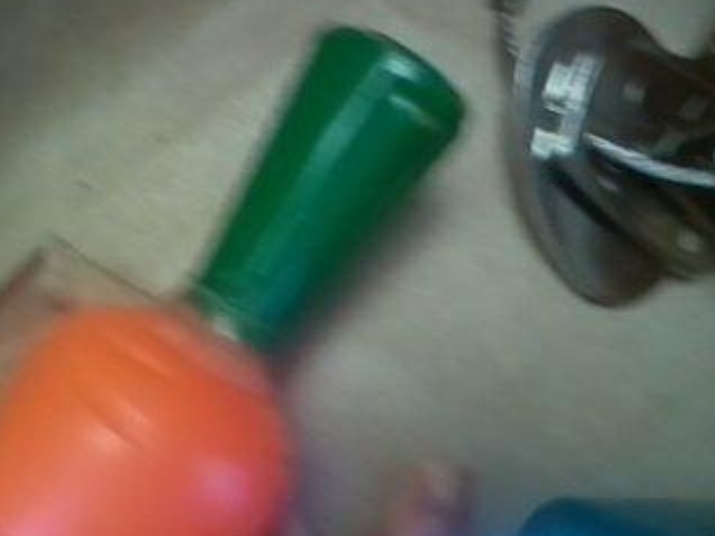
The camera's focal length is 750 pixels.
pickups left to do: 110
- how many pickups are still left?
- there are 110 pickups left.
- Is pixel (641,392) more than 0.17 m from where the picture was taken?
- no
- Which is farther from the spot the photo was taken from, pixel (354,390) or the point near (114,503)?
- pixel (354,390)
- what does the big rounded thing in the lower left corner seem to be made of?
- it looks like smooth, shiny plastic or vinyl.
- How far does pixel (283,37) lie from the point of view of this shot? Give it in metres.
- 0.096 m
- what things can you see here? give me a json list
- ["rounded orange thing", "green tapered piece", "dark shiny object", "blue object", "pale surface"]
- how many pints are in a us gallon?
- 8 pints
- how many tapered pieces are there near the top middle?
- just one
